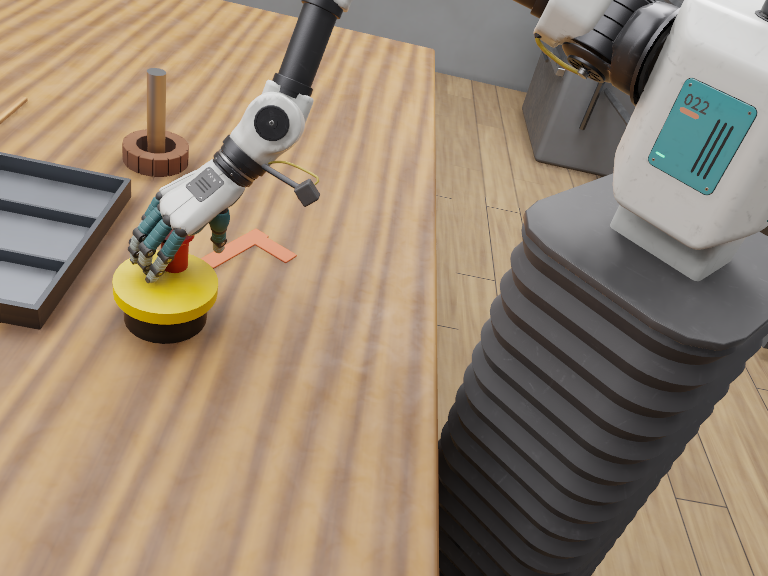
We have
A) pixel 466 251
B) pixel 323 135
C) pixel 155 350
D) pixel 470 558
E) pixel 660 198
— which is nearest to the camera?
pixel 660 198

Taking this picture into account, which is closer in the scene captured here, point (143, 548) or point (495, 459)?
point (143, 548)

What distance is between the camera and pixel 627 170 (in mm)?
852

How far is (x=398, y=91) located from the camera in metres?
1.75

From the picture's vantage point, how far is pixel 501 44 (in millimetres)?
4216

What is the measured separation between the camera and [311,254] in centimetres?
113.5

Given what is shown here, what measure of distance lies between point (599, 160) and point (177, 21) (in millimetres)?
2416

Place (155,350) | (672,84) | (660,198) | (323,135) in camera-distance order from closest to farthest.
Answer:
(672,84) < (660,198) < (155,350) < (323,135)

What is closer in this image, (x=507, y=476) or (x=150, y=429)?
(x=150, y=429)

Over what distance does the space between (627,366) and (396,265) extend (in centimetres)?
44.2

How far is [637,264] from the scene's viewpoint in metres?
0.88

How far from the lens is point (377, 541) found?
0.75m

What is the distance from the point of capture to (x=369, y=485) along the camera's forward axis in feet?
2.65

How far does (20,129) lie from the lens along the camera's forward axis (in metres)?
1.25

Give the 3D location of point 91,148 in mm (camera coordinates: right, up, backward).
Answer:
(-529, 253, -1246)

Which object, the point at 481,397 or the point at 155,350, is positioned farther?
the point at 481,397

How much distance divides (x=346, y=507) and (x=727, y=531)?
5.326 feet

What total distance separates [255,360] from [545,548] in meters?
0.54

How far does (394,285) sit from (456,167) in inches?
92.85

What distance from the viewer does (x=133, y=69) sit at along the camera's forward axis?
1533mm

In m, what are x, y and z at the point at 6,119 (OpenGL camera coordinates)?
(-0.692, 0.309, -1.263)

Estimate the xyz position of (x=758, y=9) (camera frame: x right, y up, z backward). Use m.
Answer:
(0.422, 0.313, -0.775)

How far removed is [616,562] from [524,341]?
44.78 inches
